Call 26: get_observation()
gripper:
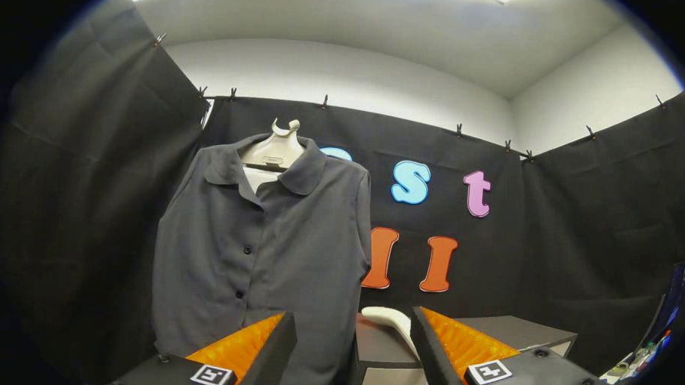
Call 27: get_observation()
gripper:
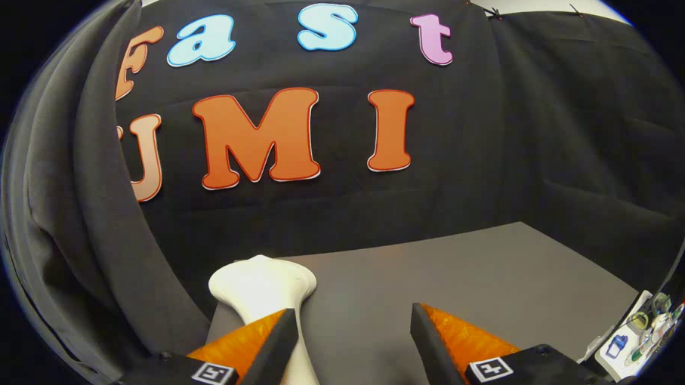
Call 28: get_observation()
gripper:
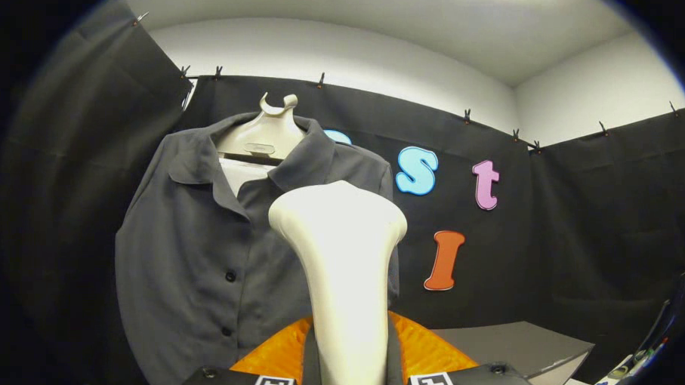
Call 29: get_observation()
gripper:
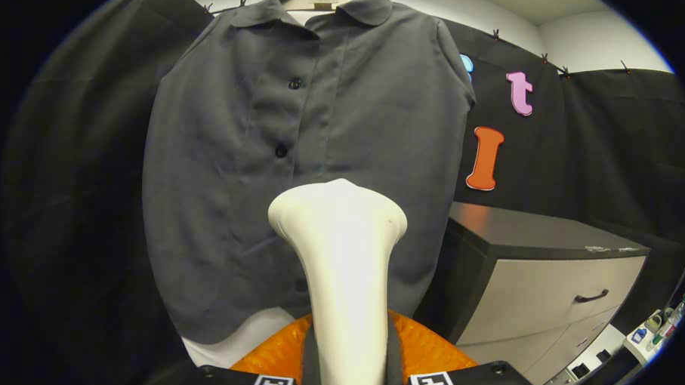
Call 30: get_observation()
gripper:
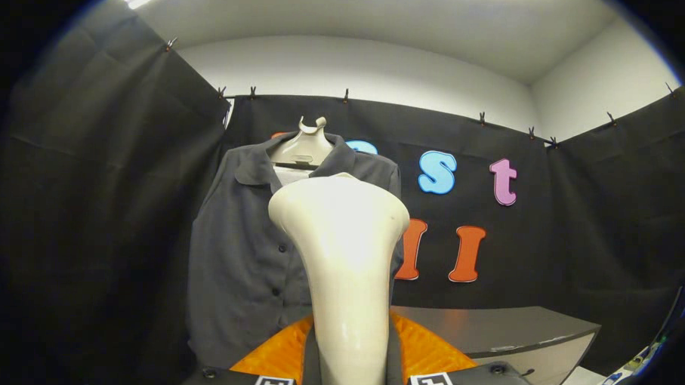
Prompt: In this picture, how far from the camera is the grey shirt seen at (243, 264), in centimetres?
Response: approximately 44.0 centimeters

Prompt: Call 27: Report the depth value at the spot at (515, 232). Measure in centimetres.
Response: approximately 37.7 centimeters

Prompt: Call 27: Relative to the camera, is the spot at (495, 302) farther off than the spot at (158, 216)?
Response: no

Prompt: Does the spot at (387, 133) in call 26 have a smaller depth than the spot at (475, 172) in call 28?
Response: no

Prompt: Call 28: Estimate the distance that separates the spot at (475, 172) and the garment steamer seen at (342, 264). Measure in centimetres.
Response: approximately 122.0 centimeters

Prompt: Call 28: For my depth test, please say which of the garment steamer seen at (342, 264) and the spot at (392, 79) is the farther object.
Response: the spot at (392, 79)

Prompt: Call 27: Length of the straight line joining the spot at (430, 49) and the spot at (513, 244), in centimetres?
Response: approximately 79.6 centimeters

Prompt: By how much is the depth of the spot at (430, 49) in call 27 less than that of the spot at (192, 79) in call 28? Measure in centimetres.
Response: 48.6 centimeters

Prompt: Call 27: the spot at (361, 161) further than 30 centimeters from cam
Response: yes

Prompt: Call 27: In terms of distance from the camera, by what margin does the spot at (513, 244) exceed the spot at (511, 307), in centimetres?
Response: approximately 13.7 centimeters

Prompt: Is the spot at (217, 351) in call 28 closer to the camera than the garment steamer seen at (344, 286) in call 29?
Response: no

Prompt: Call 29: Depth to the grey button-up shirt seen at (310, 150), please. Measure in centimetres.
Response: approximately 27.9 centimeters

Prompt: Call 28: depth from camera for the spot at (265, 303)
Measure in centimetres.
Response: approximately 28.3 centimeters

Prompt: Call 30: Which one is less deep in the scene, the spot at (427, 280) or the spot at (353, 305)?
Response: the spot at (353, 305)

